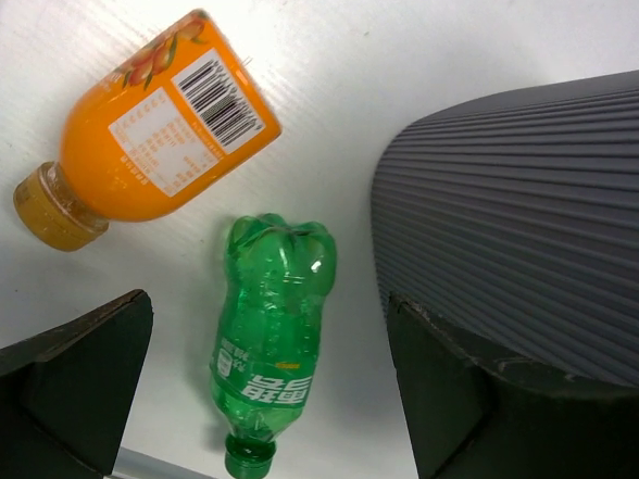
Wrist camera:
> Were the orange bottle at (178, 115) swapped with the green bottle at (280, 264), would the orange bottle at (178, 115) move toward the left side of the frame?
no
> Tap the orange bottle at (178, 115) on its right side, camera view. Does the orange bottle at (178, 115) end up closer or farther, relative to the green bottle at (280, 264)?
farther
